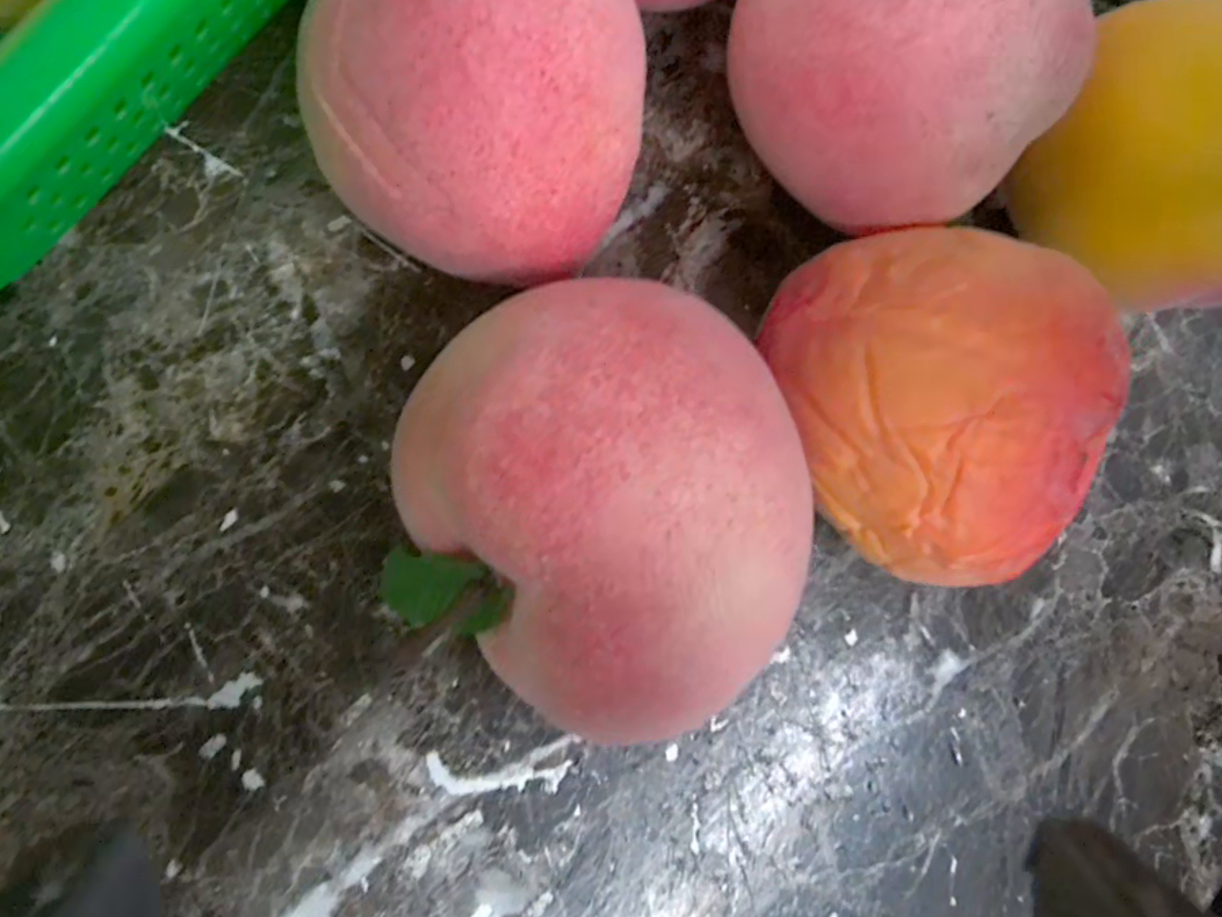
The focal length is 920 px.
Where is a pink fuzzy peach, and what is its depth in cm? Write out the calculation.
Pixel: (599, 454)
Opposite edges: (499, 306), (737, 695)
Size in pixels = sqrt((737 - 499)^2 + (695 - 306)^2) = 456 px
Physical size ≈ 7.8 cm
Depth = focal length * physical size / size in pixels = 920 * 7.8 / 456 = 15.7 cm
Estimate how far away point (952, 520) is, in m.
0.18
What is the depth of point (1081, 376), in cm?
17.8
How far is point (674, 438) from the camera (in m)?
0.15
